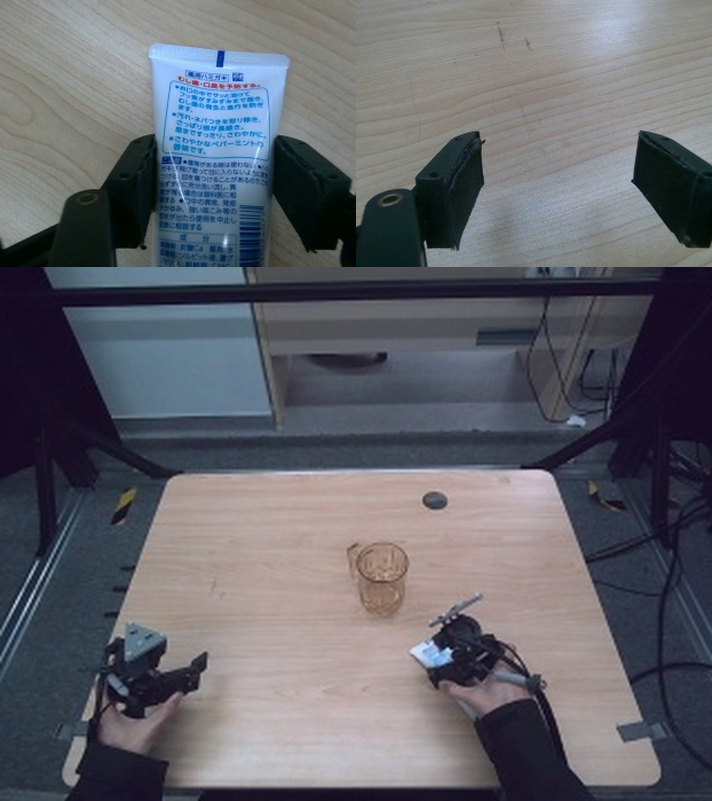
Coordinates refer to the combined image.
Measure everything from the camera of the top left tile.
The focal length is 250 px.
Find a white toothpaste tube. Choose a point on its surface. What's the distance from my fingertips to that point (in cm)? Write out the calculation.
Where the fingertips would meet: at (214, 152), depth ≈ 11.2 cm
White toothpaste tube: at (216, 142), depth ≈ 8.3 cm
Forward = object depth - fingertip depth = 8.3 - 11.2 = -2.9 cm
Right of the fingertips ≈ -0.1 cm
Down from the fingertips ≈ -0.5 cm
Distance = √(forward² + right² + down²) = √((-2.9)² + (-0.1)² + (-0.5)²) = 2.9 cm
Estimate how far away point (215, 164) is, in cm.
8.1
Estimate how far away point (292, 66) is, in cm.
11.7
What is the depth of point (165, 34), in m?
0.119
